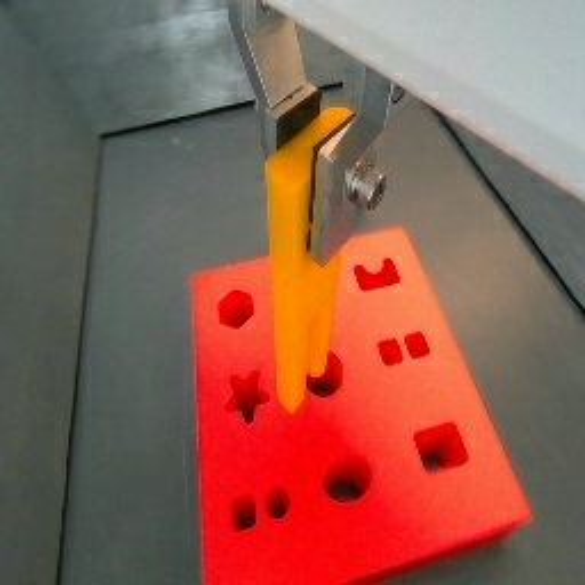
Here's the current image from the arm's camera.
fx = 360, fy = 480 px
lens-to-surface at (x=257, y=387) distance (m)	0.321
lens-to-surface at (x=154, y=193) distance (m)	0.512
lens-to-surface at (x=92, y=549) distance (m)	0.294
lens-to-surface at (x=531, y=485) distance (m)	0.305
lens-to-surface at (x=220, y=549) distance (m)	0.247
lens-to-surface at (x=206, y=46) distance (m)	0.582
